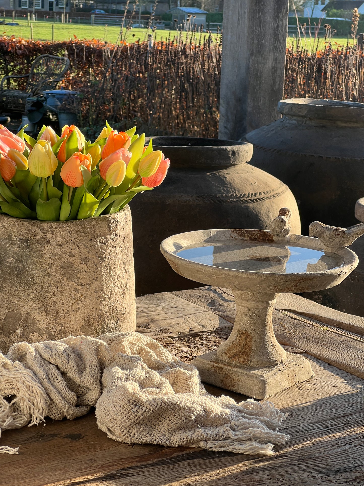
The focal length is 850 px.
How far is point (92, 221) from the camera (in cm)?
132.9
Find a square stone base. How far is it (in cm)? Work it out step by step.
Location: (254, 376)
Endpoints: (199, 373), (314, 375)
Apparent size = sqrt((314 - 199)**2 + (375 - 373)**2) = 115 px
Actual size ~ 18.0 cm
Distance from the camera = focal length * actual size / apparent size = 850 * 18.0 / 115 = 133.0 cm
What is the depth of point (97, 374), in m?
1.254
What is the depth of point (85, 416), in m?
1.261
